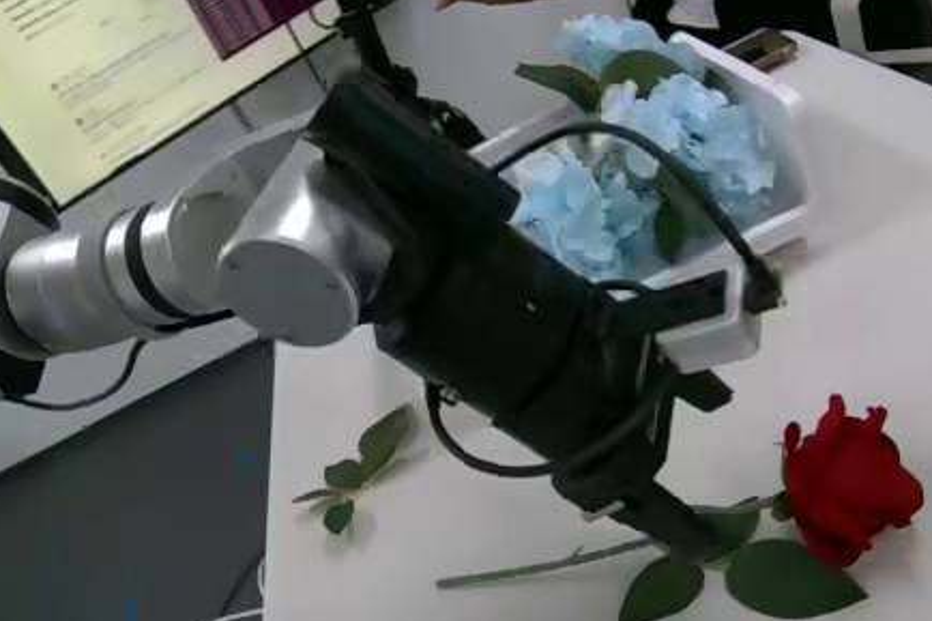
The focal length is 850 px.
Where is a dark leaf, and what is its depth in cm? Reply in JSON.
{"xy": [787, 581], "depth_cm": 48.0}
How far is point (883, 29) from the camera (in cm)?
123.6
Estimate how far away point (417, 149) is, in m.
0.356
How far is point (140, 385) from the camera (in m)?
2.821
